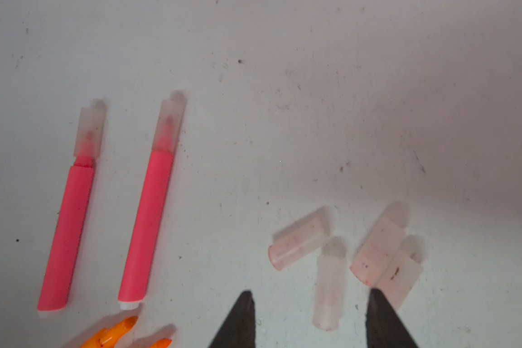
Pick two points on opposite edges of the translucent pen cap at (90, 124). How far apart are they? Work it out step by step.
True size: about 3.8 cm
Opposite edges: (86, 157), (93, 107)
Apparent size = sqrt((93 - 86)^2 + (157 - 107)^2) = 50 px
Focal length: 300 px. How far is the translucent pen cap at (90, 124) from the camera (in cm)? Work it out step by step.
Distance from the camera = focal length * true size / apparent size = 300 * 3.8 / 50 = 22.8 cm
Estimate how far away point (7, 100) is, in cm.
27.4
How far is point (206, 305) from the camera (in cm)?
19.8
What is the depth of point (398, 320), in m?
0.08
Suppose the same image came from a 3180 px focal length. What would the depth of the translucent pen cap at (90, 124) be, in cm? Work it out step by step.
Distance from the camera = focal length * true size / apparent size = 3180 * 3.8 / 50 = 241.7 cm
